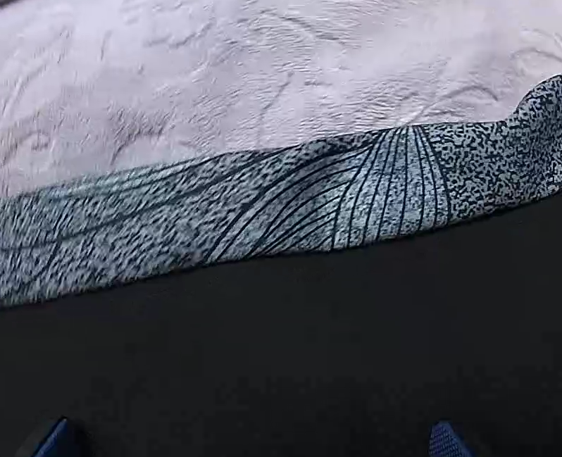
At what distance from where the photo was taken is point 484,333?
11.4 centimetres

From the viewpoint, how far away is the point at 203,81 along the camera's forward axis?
14.3 cm

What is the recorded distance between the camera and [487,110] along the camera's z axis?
0.140 meters

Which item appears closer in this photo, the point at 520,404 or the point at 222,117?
the point at 520,404

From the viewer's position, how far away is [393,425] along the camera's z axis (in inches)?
4.06

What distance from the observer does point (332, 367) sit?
111 millimetres

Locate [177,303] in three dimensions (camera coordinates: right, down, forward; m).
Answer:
(-0.029, 0.021, 0.121)

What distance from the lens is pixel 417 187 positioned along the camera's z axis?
13.0 cm

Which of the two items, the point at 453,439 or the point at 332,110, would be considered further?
the point at 332,110

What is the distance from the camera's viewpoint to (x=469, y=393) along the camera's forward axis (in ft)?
0.349

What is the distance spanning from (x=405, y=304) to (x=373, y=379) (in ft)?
0.076

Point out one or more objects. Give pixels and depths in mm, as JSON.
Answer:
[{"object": "pants", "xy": [248, 363], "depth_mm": 112}]

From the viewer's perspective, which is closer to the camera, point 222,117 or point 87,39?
point 222,117

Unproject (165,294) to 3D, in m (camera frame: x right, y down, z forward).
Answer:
(-0.033, 0.019, 0.122)

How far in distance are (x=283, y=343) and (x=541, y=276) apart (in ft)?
0.279

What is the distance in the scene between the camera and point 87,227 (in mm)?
126

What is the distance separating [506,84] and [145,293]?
14.6 cm
